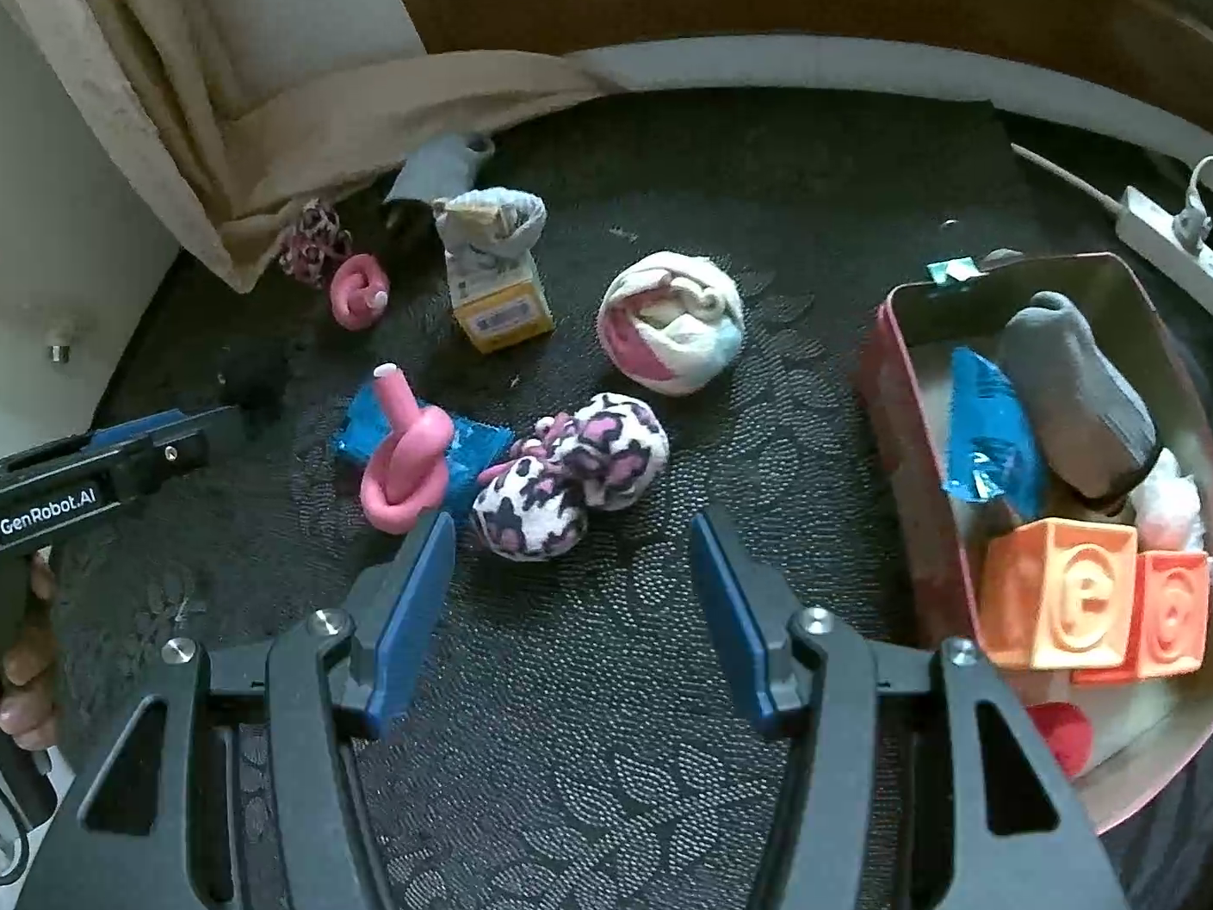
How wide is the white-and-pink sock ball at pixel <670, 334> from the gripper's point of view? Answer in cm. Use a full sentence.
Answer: The estimated width of the white-and-pink sock ball at pixel <670, 334> is 6.6cm.
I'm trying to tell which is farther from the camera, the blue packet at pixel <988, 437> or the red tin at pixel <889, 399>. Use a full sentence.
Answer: Comparing how far the blue packet at pixel <988, 437> and the red tin at pixel <889, 399> are from the camera, the farther is the red tin.
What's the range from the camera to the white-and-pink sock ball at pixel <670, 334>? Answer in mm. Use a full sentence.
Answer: Relative to the camera, the white-and-pink sock ball at pixel <670, 334> sits at a depth of 229mm.
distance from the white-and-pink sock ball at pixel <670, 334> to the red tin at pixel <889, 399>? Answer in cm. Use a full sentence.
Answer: The actual distance between the white-and-pink sock ball at pixel <670, 334> and the red tin at pixel <889, 399> is close to 10.0cm.
